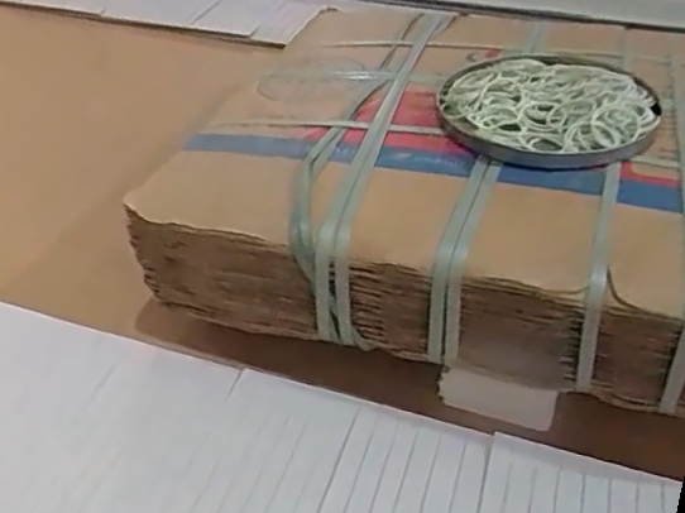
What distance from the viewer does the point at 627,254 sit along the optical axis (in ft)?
1.475

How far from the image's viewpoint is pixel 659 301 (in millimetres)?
427

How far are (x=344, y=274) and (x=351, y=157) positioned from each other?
0.364 feet

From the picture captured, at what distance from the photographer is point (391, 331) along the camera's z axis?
509mm

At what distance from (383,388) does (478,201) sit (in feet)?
0.525

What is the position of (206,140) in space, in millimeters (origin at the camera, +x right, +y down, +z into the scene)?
(-114, -97, 610)

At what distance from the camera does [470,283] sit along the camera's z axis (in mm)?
459

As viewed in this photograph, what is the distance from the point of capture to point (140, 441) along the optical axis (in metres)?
0.497

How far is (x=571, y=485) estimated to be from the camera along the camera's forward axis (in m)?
0.476

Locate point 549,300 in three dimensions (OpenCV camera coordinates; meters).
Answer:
(0.126, 0.027, 0.445)

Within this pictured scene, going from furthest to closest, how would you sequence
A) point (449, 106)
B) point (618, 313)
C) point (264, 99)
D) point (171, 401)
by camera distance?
point (264, 99), point (449, 106), point (171, 401), point (618, 313)

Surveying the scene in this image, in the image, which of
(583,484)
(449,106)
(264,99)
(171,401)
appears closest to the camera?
(583,484)

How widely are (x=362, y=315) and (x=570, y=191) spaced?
0.543ft

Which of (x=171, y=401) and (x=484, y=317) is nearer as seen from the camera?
(x=484, y=317)

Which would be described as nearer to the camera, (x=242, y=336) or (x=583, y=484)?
(x=583, y=484)

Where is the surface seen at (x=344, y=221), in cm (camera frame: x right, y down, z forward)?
(0.1, -2.4, 50.5)

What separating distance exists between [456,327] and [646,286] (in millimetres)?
121

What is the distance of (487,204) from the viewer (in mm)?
501

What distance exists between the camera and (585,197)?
0.487 metres

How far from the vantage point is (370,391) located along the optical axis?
0.557 metres

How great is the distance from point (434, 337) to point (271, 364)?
0.142 m

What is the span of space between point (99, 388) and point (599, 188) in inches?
15.14

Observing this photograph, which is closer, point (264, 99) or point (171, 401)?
point (171, 401)
